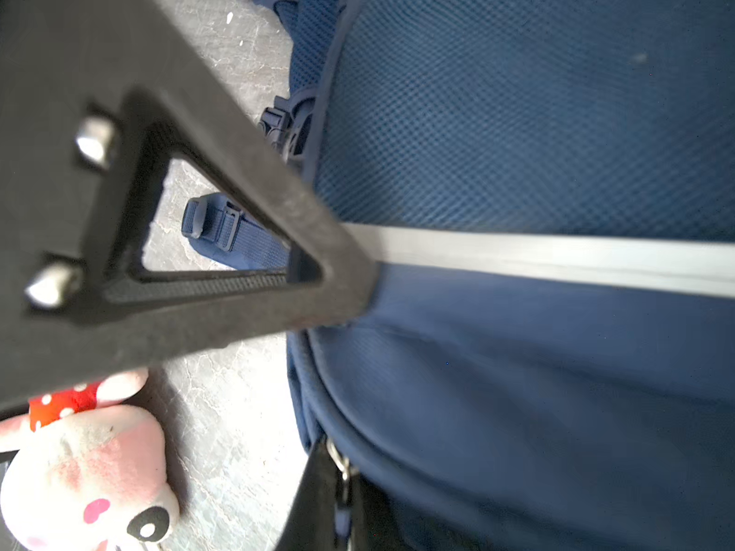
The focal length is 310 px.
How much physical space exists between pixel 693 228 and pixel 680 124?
2.0 cm

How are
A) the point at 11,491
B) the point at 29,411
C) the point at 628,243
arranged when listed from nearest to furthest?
the point at 628,243 → the point at 11,491 → the point at 29,411

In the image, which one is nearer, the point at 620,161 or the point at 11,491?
the point at 620,161

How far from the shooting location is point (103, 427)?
0.226 m

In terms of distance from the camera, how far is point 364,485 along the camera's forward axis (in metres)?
0.072

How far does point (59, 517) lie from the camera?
0.648 feet

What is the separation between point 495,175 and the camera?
0.072 meters

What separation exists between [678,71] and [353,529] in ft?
0.354

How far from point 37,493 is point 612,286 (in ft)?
1.099

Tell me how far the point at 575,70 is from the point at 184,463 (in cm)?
34.0

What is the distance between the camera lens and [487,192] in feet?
0.238

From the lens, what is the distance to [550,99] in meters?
0.071

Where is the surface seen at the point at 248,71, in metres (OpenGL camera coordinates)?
(-0.111, 0.177, -0.279)

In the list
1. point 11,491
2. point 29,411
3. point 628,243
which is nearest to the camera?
point 628,243

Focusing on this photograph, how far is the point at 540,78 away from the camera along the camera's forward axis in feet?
0.238

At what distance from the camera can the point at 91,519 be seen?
0.678 ft

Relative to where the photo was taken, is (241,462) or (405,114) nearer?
(405,114)

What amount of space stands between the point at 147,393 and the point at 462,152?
1.104 feet

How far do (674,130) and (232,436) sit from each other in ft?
0.958

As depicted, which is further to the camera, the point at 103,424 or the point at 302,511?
the point at 103,424

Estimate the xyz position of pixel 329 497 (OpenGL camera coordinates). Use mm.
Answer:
(-9, -47, -70)

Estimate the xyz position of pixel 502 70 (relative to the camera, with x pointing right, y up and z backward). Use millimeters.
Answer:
(31, 45, -75)

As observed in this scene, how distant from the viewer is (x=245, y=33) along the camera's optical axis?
0.934 feet
